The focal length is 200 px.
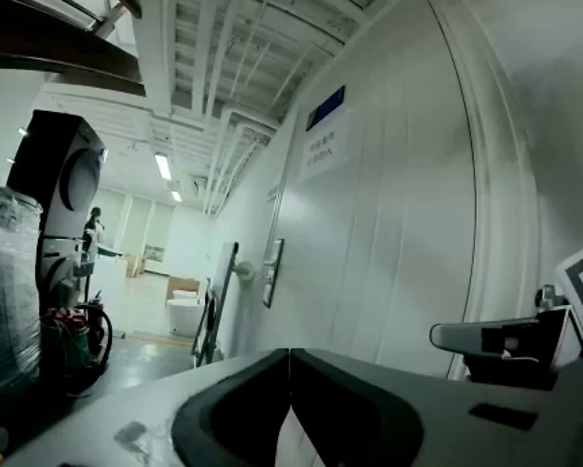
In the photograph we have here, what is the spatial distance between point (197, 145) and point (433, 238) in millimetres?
3317

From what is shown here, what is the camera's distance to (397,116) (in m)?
0.505

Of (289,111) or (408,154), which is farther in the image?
(289,111)

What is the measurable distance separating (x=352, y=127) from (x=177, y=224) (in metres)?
5.241

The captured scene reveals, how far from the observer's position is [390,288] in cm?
41.0

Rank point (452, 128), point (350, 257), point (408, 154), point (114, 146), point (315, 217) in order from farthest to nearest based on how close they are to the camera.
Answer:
1. point (114, 146)
2. point (315, 217)
3. point (350, 257)
4. point (408, 154)
5. point (452, 128)

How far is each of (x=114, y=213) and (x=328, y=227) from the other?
22.036ft

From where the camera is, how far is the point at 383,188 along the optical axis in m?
0.500

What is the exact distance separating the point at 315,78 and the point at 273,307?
143.7 cm

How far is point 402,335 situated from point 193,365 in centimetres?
169.0

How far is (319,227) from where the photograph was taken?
715 millimetres

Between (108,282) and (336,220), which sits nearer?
(336,220)

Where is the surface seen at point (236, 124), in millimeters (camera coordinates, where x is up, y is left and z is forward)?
(1079, 528, 1866)

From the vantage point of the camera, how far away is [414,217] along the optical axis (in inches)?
15.90

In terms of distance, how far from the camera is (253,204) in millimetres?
1878

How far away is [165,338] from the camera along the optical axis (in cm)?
196.3

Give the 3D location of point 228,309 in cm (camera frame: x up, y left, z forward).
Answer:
(-68.7, 56.7, 171.6)

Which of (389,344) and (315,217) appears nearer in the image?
(389,344)

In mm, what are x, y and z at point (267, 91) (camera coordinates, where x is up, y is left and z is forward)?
(1346, 212, 1725)

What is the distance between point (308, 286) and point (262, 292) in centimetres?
41.5

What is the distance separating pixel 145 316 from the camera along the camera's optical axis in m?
2.596

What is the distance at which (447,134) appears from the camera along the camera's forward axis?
14.48 inches

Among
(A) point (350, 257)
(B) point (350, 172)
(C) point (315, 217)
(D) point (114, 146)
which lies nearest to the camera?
(A) point (350, 257)
